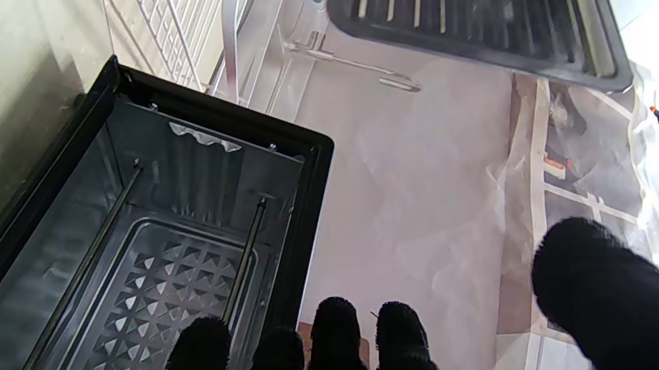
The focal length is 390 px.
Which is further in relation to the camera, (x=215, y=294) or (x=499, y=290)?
(x=499, y=290)

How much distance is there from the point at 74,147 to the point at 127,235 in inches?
6.19

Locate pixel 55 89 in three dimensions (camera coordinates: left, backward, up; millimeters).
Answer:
(182, -271, 63)

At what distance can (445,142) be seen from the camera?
0.78 m

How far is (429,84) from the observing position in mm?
824

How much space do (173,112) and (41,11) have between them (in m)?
0.09

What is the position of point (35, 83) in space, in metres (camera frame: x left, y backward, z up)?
(0.180, -0.250, 0.062)

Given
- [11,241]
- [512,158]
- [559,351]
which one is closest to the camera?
[11,241]

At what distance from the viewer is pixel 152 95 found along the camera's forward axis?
11.58 inches

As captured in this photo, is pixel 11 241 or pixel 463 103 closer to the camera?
pixel 11 241

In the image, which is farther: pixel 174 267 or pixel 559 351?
pixel 559 351

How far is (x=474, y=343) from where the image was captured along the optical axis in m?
0.63

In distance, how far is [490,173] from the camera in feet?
2.54

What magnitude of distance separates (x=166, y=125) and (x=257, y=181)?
8.1 cm

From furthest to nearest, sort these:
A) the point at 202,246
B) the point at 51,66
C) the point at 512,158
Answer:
the point at 512,158 → the point at 202,246 → the point at 51,66

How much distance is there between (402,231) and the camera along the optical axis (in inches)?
26.88

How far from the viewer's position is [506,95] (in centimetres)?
85.8

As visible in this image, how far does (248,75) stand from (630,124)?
35.49 inches

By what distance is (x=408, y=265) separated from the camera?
65.9cm

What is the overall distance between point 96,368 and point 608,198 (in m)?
0.95

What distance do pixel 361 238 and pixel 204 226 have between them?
0.31 m

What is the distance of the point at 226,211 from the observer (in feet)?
1.26

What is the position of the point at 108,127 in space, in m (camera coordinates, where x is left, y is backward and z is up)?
(0.169, -0.310, 0.043)
